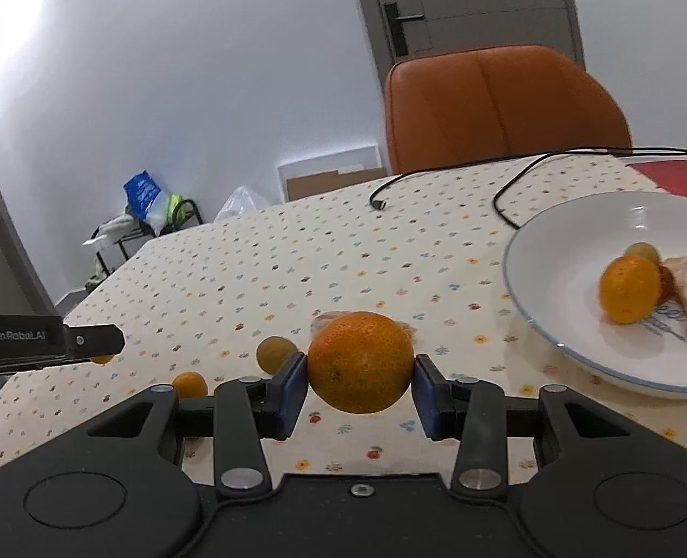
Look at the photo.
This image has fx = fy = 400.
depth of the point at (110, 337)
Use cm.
18.8 cm
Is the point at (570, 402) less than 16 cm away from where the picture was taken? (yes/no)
Yes
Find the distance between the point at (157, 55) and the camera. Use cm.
154.8 cm
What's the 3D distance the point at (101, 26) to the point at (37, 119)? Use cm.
75.2 cm
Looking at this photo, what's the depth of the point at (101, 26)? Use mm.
1476 mm
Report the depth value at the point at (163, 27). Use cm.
147.5 cm
